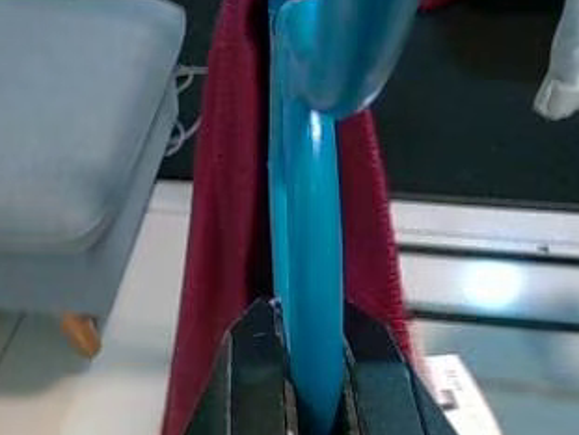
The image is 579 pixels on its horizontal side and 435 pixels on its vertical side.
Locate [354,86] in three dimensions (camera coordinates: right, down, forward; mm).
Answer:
(6, -12, 67)

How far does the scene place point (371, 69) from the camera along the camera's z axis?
0.065m

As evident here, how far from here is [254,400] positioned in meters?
0.075

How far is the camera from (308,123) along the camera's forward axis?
7.6 cm

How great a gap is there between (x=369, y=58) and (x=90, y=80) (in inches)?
38.17

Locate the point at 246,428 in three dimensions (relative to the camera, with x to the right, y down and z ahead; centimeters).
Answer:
(-0.4, 2.0, 7.2)

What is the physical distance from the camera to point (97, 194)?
33.44 inches

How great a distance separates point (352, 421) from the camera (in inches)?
2.96

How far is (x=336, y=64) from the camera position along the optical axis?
0.065 m

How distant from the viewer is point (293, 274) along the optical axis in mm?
79

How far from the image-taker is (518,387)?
3.397ft

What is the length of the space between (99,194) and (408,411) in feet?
2.657

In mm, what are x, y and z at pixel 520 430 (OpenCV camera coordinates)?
(298, 276, 990)

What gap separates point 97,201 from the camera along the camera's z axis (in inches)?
33.35

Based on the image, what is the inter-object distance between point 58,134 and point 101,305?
0.759 feet
